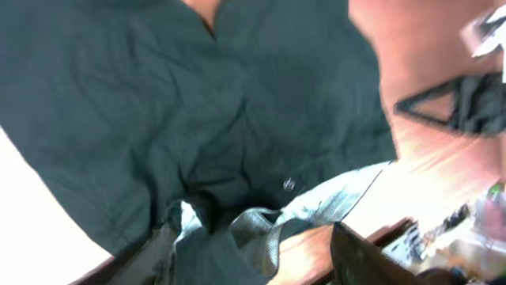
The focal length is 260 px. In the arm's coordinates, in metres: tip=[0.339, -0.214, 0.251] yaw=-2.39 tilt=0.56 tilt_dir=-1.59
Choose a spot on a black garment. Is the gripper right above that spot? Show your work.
Black garment: pixel (160, 114)
Where the gripper would land: (172, 155)
Offset right in the image ≈ -0.014 m
Offset up in the image ≈ 0.053 m
Image right, in the arm's axes = (cos(yaw), sin(yaw)) = (cos(-2.39), sin(-2.39)) = (-0.731, -0.683)
Image up, in the arm's axes = (-sin(yaw), cos(yaw)) = (0.683, -0.731)
Move = offset right × image right + offset up × image up = -0.014 × (-0.731, -0.683) + 0.053 × (0.683, -0.731) = (0.046, -0.029) m
Goal = tip + move = (0.339, -0.214) + (0.046, -0.029) = (0.385, -0.243) m
Distance to move = √(0.046² + (-0.029)²) = 0.054 m
Lined up (within 0.02 m)? 0.054 ≥ 0.02, so no
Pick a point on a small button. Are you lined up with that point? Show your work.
Small button: pixel (288, 184)
Where the gripper would land: (172, 155)
Offset right in the image ≈ 0.168 m
Offset up in the image ≈ -0.049 m
Image right, in the arm's axes = (cos(yaw), sin(yaw)) = (cos(-2.39), sin(-2.39)) = (-0.731, -0.683)
Image up, in the arm's axes = (-sin(yaw), cos(yaw)) = (0.683, -0.731)
Move = offset right × image right + offset up × image up = 0.168 × (-0.731, -0.683) + (-0.049) × (0.683, -0.731) = (-0.156, -0.079) m
Goal = tip + move = (0.339, -0.214) + (-0.156, -0.079) = (0.183, -0.293) m
Distance to move = √((-0.156)² + (-0.079)²) = 0.175 m
Lined up (within 0.02 m)? 0.175 ≥ 0.02, so no
